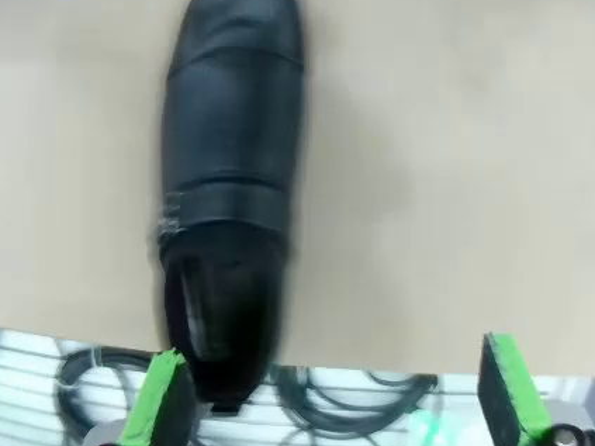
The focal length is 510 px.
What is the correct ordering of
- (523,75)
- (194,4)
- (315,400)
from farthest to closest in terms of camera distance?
(315,400)
(523,75)
(194,4)

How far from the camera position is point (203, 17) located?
27.7 centimetres

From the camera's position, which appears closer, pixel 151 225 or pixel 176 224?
pixel 176 224

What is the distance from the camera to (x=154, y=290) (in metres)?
0.358

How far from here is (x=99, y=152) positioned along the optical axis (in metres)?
0.327

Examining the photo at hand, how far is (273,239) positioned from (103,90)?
16.1 cm

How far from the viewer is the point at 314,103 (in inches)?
12.57

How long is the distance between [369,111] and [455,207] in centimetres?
8.9

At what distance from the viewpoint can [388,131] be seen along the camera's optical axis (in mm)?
325

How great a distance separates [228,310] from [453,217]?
17.3 centimetres

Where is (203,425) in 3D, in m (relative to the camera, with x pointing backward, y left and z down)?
(-0.572, 0.115, 0.241)

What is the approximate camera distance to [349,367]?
378 mm

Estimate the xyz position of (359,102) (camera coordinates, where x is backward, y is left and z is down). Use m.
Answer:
(-0.319, -0.039, -0.078)

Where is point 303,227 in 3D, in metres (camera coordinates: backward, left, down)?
(-0.344, -0.004, 0.003)

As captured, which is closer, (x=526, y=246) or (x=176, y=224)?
(x=176, y=224)

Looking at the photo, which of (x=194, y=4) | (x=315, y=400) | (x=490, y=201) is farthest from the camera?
(x=315, y=400)

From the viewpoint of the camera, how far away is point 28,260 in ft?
1.150

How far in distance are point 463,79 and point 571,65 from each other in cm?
8.4

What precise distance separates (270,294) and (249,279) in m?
0.017

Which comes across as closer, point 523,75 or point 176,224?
point 176,224

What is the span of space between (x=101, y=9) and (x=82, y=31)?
2.0 centimetres

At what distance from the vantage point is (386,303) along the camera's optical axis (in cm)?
36.1

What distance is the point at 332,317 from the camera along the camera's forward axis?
365mm
